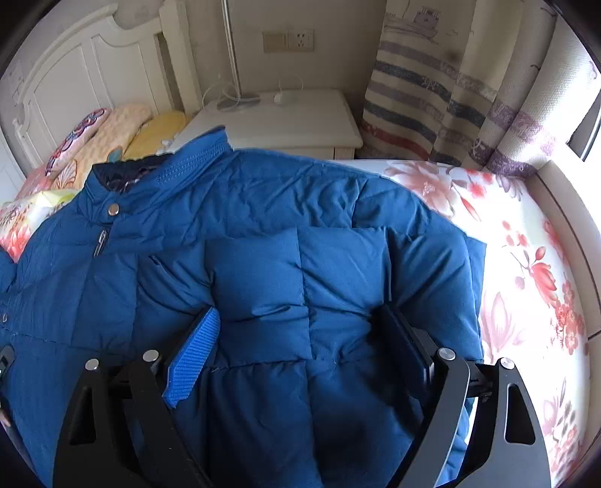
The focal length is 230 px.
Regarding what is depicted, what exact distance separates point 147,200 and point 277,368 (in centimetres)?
15.3

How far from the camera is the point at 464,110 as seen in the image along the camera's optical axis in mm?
279

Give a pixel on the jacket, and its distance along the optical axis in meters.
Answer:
(262, 202), 0.144 meters

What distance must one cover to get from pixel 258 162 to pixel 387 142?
1.603ft

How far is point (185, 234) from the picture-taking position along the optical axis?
0.444 ft

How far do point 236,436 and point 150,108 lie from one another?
1.034 metres

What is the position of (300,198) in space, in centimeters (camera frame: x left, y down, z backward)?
(0.1, -3.1, -14.3)

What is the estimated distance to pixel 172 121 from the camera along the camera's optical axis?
62.7cm

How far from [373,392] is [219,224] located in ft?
0.413

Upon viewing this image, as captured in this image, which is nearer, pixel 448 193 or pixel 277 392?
pixel 277 392

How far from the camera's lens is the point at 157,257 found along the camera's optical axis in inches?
4.78

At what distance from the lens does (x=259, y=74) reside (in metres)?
0.638

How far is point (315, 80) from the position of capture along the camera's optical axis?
0.667 metres

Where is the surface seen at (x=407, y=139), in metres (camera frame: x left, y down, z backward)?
(-0.268, -0.276, -0.498)

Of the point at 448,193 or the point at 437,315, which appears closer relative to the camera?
the point at 437,315

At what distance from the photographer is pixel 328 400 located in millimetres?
82

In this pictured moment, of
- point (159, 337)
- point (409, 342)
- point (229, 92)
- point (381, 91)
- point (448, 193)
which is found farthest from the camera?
point (229, 92)

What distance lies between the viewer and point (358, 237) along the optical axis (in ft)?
0.392
